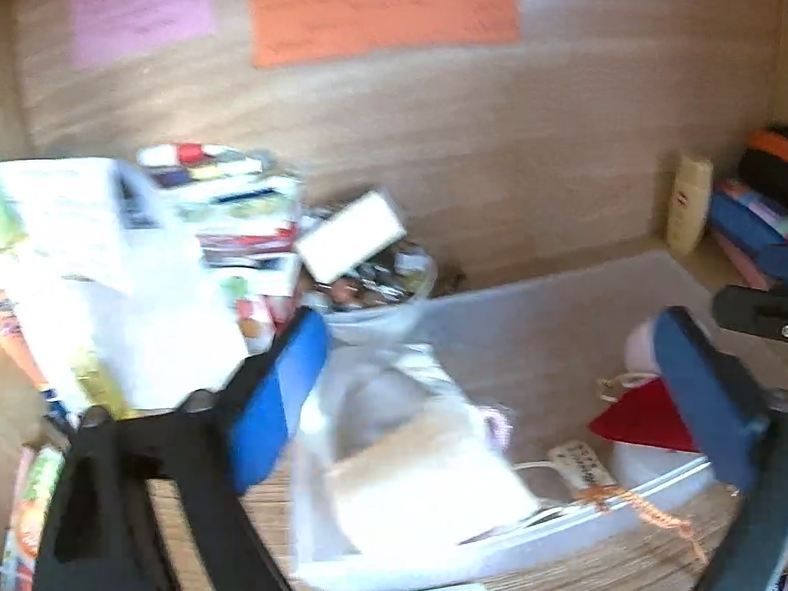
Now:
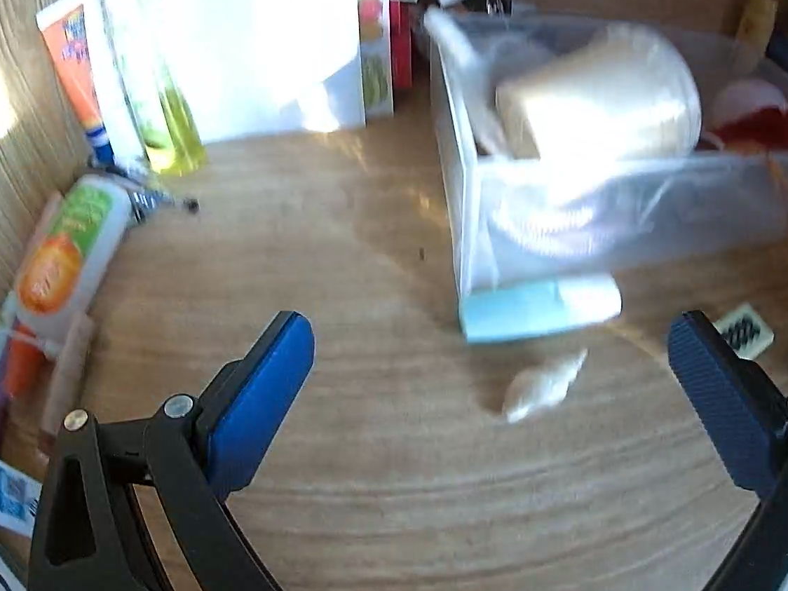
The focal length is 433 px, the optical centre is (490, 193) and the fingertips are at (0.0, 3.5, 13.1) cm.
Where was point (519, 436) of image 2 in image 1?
out of view
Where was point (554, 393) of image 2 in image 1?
out of view
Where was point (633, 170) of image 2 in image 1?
[469, 548]
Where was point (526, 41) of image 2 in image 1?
[379, 374]
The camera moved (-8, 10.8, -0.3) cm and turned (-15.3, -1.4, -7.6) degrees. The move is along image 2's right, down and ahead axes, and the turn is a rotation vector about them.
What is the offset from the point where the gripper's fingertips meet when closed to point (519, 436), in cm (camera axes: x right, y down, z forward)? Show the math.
Same point in image 1: out of view, so can't triangulate
Estimated depth ≈ 14.7 cm
Right of the camera ≈ 1.1 cm
Down from the camera ≈ 9.3 cm
From the fingertips = (right, down, depth) - fingertips = (1.1, 9.3, 14.7) - (0.0, 3.5, 13.1) = (1.1, 5.8, 1.6) cm
Is that point where the fingertips would close? no
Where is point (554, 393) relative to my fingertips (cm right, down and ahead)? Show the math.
Same point in image 1: out of view, so can't triangulate
Estimated depth ≈ 15.3 cm
Right of the camera ≈ 2.5 cm
Down from the camera ≈ 7.7 cm
From the fingertips = (right, down, depth) - fingertips = (2.5, 7.7, 15.3) - (0.0, 3.5, 13.1) = (2.5, 4.2, 2.2) cm
Is that point where the fingertips would close? no
